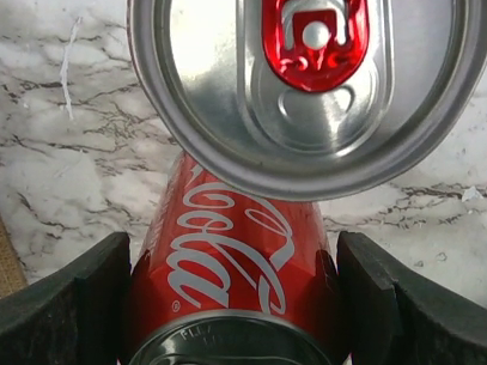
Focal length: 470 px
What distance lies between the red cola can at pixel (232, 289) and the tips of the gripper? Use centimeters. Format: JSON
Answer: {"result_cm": 4.2}
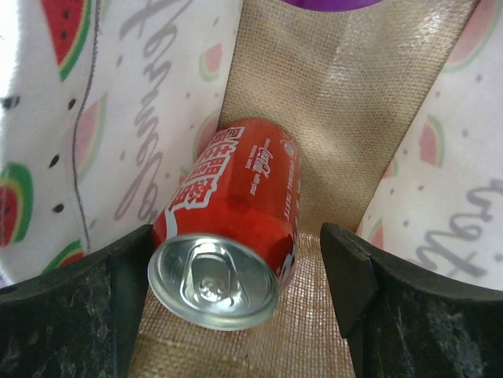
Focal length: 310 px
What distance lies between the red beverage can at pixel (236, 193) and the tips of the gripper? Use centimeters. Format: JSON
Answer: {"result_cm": 3.1}
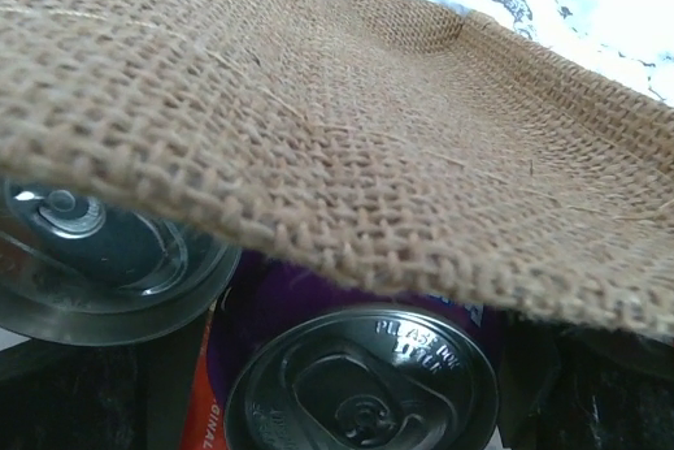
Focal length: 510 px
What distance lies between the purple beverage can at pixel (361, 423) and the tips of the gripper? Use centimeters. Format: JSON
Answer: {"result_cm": 6.0}
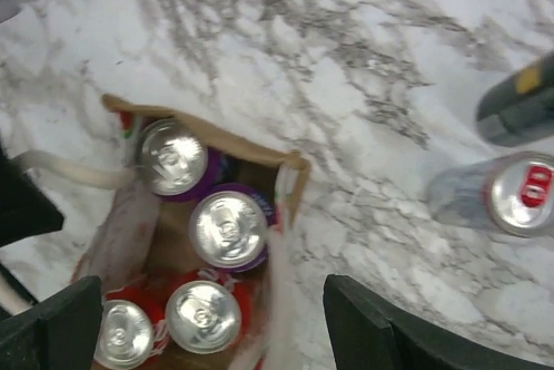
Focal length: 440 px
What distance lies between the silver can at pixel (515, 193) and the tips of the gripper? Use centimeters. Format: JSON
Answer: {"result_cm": 21.4}
